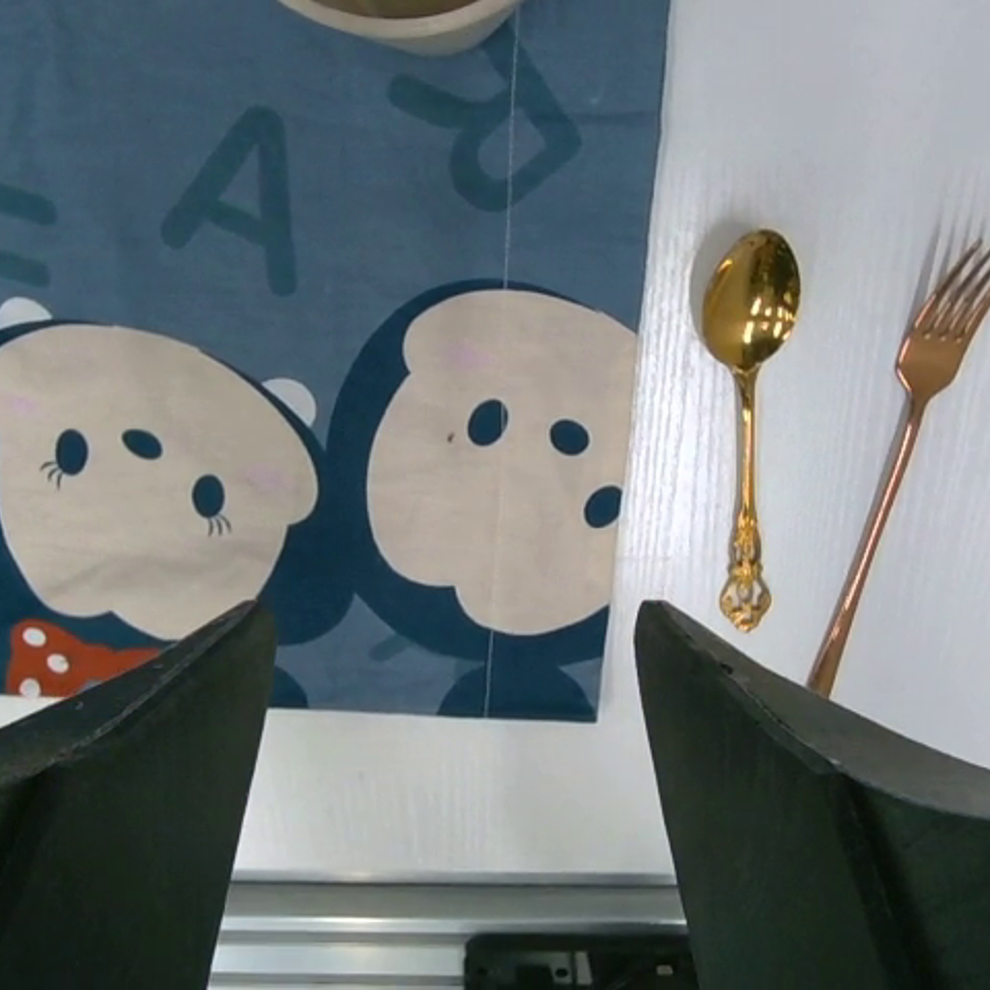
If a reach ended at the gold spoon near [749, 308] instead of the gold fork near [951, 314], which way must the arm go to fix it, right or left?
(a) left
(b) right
b
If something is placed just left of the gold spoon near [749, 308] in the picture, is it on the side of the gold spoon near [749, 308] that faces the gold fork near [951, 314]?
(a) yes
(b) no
b
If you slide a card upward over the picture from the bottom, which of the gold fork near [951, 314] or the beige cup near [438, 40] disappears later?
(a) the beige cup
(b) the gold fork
a
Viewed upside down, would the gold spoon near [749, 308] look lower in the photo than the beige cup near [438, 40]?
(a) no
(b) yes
a
